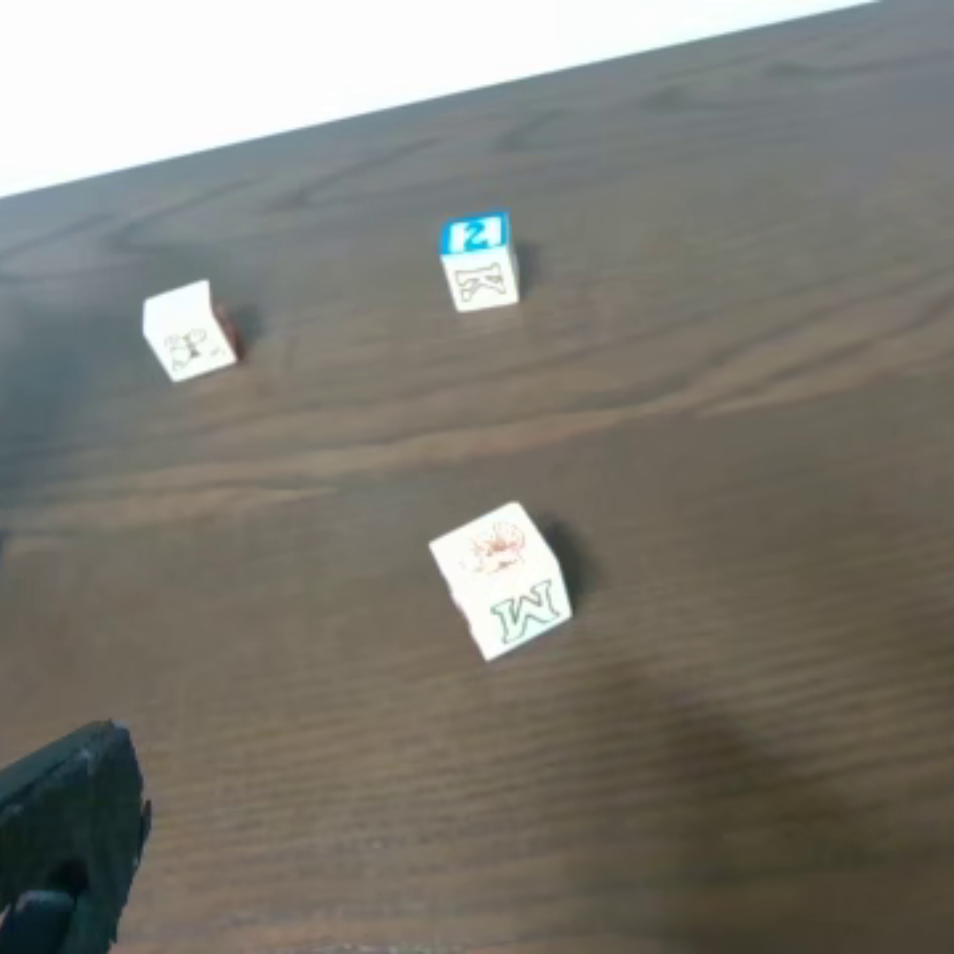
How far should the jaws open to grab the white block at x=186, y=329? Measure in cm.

about 3.4 cm

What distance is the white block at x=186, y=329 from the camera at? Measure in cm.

about 37.5 cm

